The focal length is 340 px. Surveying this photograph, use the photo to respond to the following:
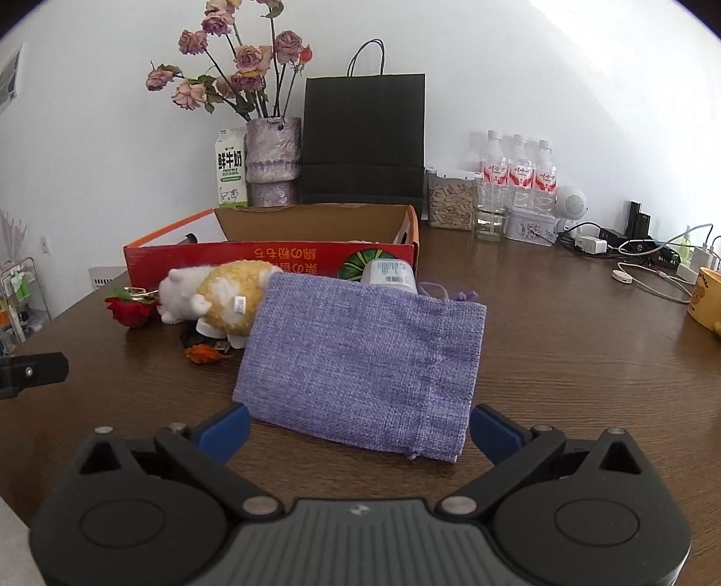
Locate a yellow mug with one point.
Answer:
[708, 300]

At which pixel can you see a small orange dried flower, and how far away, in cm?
(204, 353), 24.7 cm

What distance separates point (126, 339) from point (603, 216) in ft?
3.252

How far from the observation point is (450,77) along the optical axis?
0.651 meters

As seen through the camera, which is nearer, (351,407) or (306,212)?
(351,407)

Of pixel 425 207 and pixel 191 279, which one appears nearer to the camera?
pixel 191 279

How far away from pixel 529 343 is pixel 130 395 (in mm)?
345

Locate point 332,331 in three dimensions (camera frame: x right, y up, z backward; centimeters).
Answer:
(-1.7, -2.3, -20.5)

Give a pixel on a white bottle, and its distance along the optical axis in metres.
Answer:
(390, 272), 0.247 metres

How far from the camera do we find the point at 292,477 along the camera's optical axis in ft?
0.520

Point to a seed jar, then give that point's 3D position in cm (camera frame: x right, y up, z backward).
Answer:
(449, 199), at (18.3, 19.6, -67.0)

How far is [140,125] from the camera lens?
2.646 feet

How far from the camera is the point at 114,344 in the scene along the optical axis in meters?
0.273

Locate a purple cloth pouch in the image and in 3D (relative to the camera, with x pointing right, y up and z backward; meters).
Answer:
[365, 356], at (0.003, -0.037, -0.196)

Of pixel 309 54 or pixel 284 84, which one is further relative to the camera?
pixel 284 84

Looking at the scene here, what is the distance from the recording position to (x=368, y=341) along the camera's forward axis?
19.8 centimetres

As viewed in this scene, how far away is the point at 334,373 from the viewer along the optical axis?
198mm

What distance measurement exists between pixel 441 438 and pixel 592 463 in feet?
0.371

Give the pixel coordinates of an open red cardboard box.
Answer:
(270, 259)

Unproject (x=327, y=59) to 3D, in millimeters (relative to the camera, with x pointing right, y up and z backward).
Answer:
(-78, 566, -672)

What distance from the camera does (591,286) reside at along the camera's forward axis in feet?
1.414

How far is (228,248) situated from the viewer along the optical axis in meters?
0.311

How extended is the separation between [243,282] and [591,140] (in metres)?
0.856
